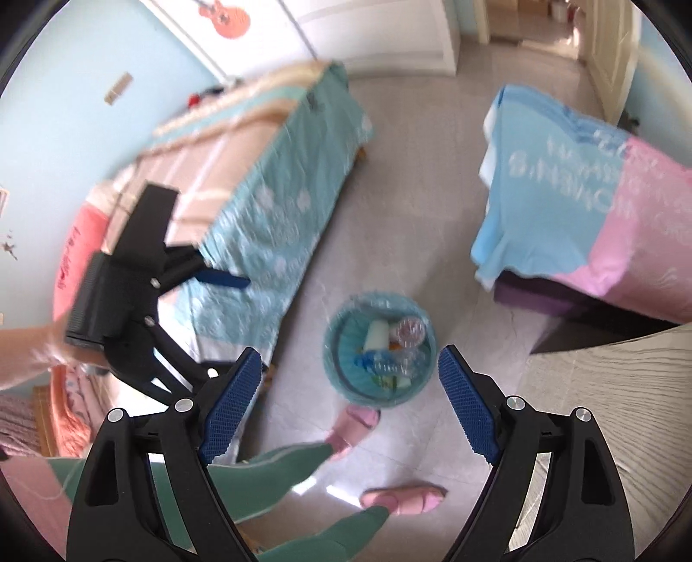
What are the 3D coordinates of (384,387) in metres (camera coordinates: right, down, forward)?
(0.086, 0.257, 0.614)

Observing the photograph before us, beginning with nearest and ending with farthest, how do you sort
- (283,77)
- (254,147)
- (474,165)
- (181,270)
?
1. (181,270)
2. (254,147)
3. (283,77)
4. (474,165)

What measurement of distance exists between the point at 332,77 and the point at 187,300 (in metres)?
0.80

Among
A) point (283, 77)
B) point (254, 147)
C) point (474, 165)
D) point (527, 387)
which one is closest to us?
point (527, 387)

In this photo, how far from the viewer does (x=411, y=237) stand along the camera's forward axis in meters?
0.85

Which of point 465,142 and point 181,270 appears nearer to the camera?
point 181,270

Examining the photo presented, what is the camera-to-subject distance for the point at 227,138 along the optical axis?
2.224ft

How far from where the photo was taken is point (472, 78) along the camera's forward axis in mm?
963

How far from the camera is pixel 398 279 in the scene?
0.82 meters

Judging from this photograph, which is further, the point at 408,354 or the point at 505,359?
the point at 505,359

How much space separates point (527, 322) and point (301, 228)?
2.357 ft

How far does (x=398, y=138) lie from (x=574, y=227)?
0.88 meters

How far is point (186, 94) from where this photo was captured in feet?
4.74

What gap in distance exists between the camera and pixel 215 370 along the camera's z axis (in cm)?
16.6

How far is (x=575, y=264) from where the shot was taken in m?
0.30

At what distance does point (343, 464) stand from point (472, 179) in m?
1.06

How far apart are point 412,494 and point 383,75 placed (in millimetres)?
1930

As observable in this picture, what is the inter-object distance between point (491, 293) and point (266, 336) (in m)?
0.68

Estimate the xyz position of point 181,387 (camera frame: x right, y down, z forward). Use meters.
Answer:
(-0.110, 0.068, 0.139)

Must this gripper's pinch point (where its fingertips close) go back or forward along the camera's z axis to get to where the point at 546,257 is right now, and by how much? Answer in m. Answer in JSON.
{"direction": "forward", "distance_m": 0.197}

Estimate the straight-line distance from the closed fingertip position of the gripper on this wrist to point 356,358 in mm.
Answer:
541

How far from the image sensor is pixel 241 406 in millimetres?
90

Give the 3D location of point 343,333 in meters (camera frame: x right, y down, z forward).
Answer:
(-0.015, 0.117, 0.610)

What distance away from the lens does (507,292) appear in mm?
557

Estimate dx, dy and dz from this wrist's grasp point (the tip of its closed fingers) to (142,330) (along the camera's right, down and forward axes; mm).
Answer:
(-139, -5, 6)

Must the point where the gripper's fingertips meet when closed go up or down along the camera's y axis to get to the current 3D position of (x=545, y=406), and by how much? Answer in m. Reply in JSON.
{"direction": "down", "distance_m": 0.192}

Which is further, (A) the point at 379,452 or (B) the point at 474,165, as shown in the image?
(B) the point at 474,165
